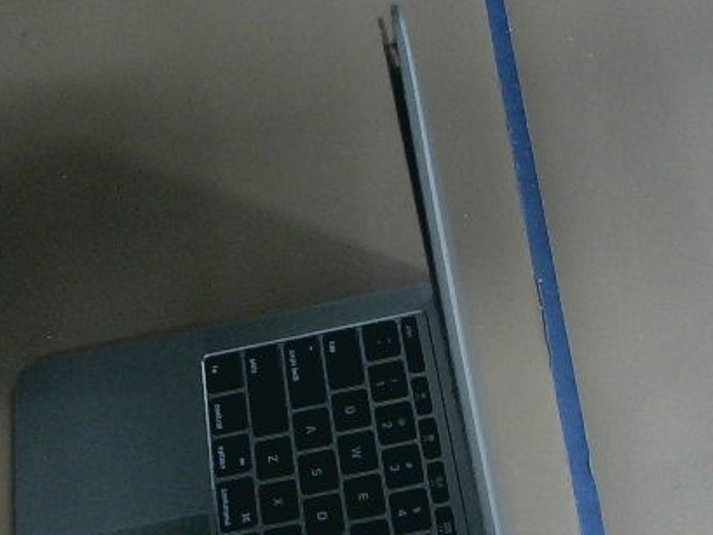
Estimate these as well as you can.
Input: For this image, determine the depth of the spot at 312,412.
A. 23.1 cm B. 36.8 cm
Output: B
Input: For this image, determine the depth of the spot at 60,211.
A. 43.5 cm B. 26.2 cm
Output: A
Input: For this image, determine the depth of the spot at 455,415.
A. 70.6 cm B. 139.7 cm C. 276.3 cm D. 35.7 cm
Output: D
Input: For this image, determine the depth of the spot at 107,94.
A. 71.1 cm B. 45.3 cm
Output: B
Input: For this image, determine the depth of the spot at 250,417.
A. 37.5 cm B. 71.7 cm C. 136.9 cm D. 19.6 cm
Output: A
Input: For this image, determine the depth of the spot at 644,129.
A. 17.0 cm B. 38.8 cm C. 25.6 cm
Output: B
